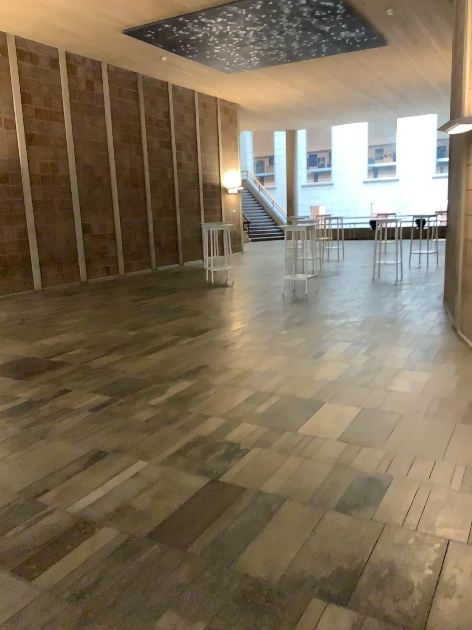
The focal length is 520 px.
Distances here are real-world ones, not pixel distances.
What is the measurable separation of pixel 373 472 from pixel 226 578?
1163 millimetres

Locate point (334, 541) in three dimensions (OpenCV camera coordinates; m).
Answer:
(0.44, 1.03, 2.36)

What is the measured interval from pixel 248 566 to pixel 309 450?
1.13 meters

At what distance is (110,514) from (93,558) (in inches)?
13.2

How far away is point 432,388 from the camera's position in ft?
13.8

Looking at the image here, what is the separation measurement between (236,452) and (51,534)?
118 cm

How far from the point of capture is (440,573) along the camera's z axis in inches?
83.9

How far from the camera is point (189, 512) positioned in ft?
8.62

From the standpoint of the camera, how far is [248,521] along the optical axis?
253cm

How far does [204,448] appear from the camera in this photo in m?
3.33

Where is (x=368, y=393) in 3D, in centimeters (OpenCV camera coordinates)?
(105, 64, 416)

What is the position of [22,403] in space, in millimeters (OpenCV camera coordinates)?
(-1708, 718, 4148)

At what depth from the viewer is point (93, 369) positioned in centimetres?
492

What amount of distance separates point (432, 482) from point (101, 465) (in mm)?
1900

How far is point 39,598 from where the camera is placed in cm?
209

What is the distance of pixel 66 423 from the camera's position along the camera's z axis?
12.3 feet

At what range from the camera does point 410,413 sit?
12.3ft
